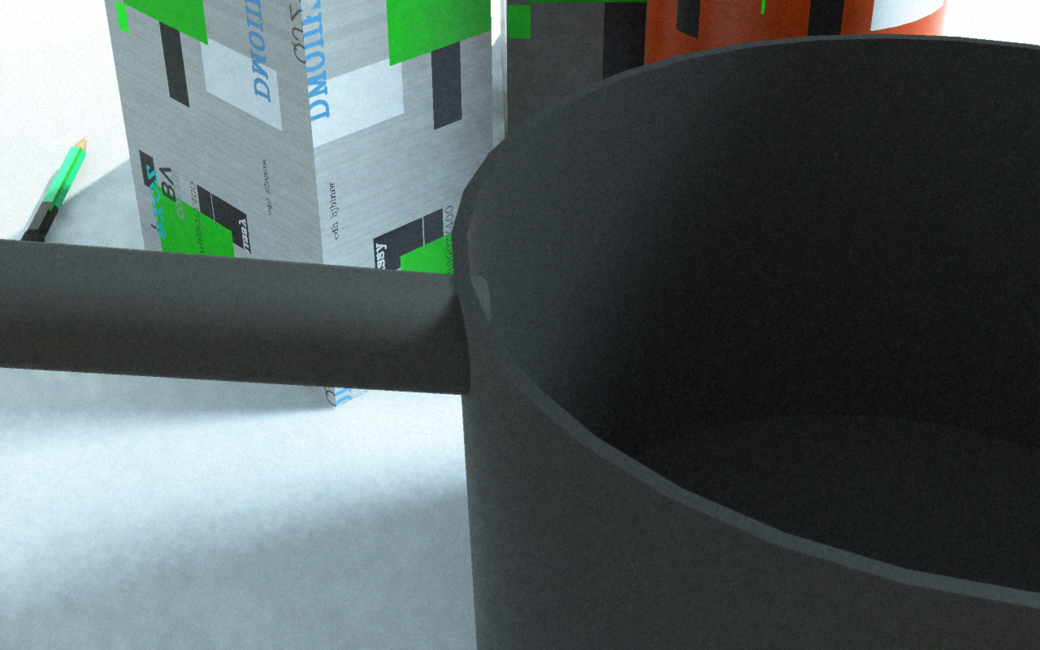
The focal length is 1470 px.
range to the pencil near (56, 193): 52.1 cm.
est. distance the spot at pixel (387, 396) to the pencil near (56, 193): 17.0 cm.
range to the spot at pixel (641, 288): 37.2 cm.
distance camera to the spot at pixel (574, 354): 36.2 cm.
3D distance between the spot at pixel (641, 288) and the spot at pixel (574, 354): 2.6 cm.
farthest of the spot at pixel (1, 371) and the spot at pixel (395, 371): The spot at pixel (1, 371).
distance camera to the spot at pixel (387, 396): 42.9 cm.
